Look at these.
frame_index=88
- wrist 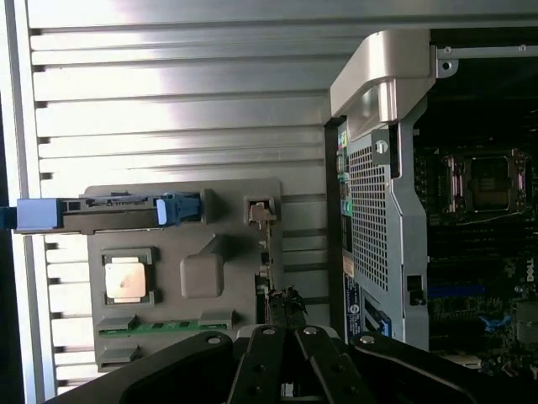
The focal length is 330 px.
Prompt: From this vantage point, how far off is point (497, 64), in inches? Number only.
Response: 9.2

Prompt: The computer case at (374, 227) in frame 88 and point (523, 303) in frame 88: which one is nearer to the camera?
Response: computer case at (374, 227) in frame 88

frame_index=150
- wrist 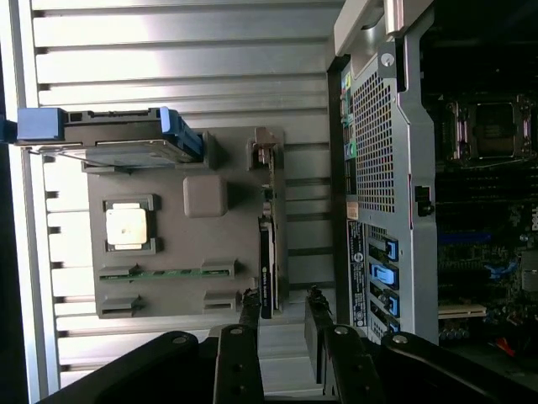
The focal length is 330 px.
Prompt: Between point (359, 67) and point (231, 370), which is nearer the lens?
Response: point (231, 370)

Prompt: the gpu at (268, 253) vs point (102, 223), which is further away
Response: point (102, 223)

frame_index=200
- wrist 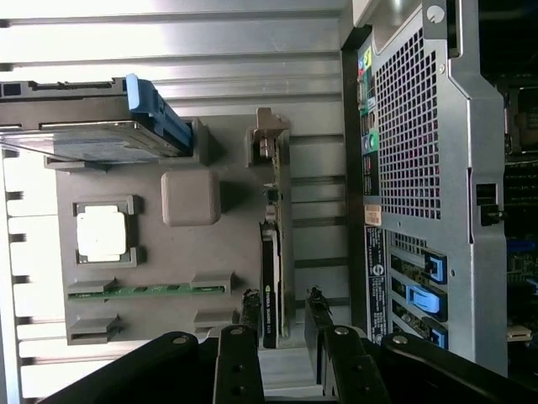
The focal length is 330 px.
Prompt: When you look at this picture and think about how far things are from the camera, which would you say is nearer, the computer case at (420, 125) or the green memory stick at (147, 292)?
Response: computer case

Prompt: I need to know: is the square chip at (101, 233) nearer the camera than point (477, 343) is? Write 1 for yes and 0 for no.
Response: 0

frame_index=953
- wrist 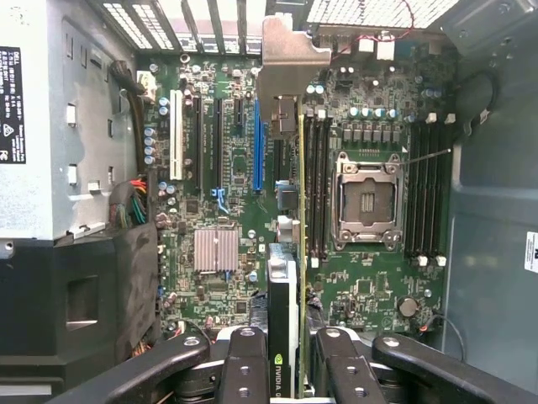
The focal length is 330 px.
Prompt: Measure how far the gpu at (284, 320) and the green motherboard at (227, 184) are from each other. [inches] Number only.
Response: 9.1

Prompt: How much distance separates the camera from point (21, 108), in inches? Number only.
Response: 7.3

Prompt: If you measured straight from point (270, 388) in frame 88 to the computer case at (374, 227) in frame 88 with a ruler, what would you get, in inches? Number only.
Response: 8.1

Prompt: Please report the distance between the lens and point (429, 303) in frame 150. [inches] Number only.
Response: 8.3

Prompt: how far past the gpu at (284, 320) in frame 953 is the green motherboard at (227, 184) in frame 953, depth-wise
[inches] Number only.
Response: 8.6

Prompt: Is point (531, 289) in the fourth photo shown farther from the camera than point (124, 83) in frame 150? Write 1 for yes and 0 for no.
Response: 0

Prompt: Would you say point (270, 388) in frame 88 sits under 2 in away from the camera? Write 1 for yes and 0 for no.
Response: 0

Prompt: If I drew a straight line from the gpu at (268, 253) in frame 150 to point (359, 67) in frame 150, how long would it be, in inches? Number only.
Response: 7.3

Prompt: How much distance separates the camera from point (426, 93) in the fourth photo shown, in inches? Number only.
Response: 13.2

